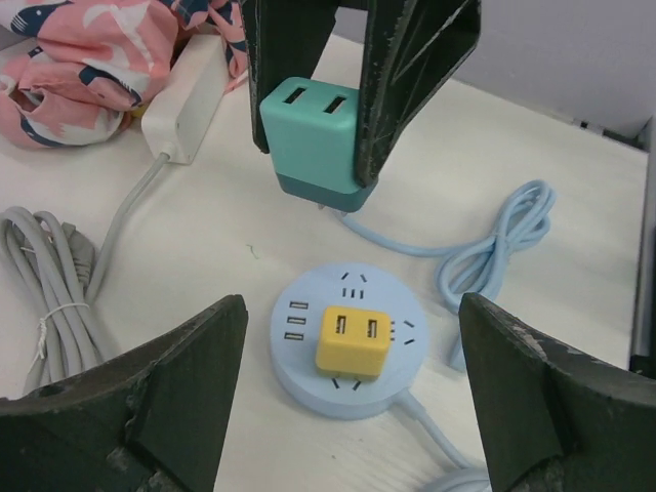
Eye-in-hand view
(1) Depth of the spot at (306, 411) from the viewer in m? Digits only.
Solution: 0.292
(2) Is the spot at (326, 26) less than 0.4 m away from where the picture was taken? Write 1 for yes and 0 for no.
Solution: 1
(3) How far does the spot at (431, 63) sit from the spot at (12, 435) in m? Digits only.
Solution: 0.173
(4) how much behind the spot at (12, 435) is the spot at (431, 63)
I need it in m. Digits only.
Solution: 0.123
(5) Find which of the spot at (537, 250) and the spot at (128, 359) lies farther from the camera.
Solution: spot at (537, 250)
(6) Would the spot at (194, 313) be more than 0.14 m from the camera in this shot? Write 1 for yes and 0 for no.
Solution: 1
